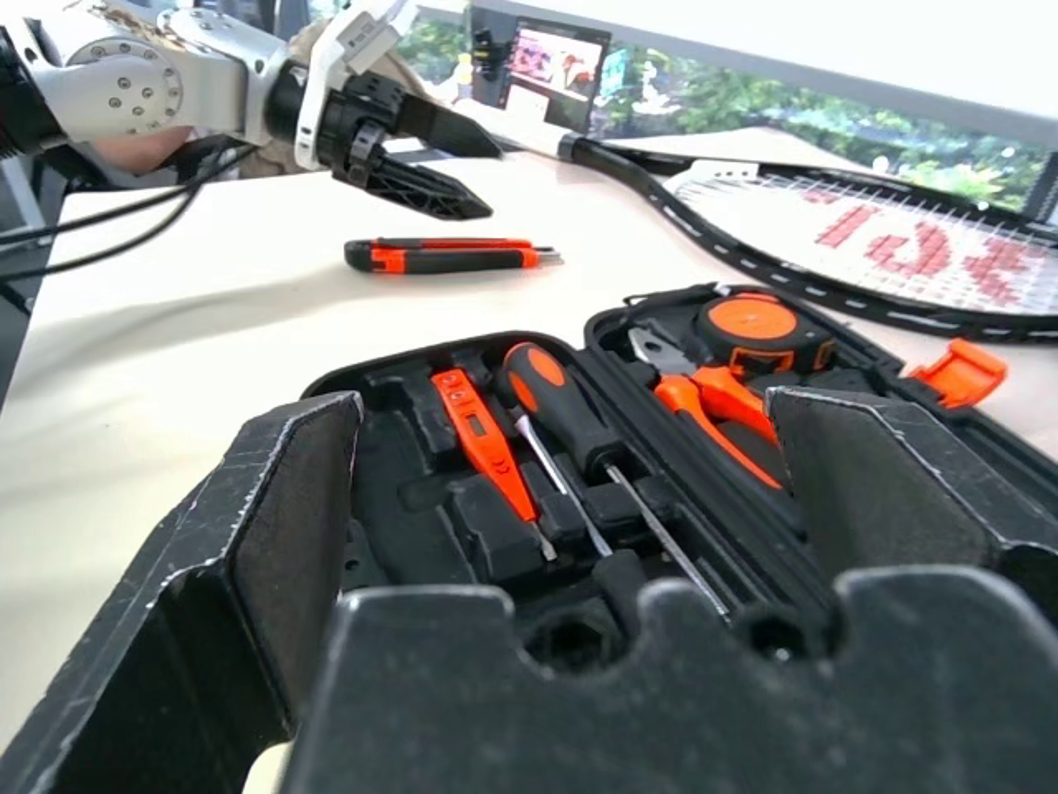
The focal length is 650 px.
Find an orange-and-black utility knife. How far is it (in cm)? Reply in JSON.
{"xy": [450, 253], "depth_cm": 45.0}
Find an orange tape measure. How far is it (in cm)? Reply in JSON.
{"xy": [761, 330], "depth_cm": 34.3}
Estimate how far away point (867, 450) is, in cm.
7.5
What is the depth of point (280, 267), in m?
0.45
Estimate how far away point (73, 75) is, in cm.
30.7
